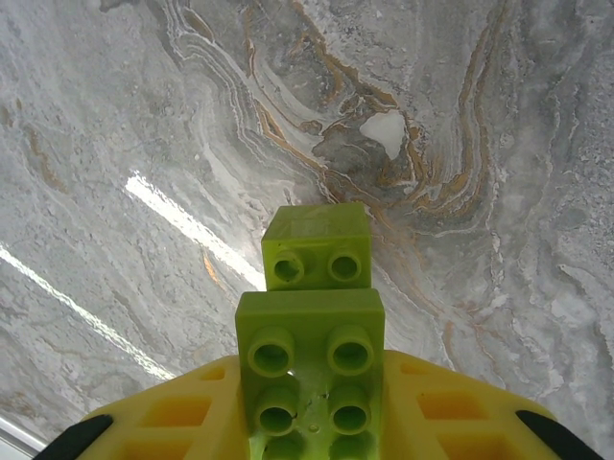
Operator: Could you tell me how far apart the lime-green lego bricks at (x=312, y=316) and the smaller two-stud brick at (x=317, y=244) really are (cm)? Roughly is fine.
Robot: I'd say 3 centimeters.
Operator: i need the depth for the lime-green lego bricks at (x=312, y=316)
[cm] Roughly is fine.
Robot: Close to 8 centimeters.
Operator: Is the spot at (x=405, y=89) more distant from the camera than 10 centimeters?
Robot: Yes.
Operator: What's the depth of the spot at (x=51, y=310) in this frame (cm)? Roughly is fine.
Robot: I'd say 21 centimeters.
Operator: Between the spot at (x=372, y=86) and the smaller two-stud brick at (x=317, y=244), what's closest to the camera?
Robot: That would be the smaller two-stud brick at (x=317, y=244).
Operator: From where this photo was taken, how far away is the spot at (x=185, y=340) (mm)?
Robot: Estimated at 214 millimeters.
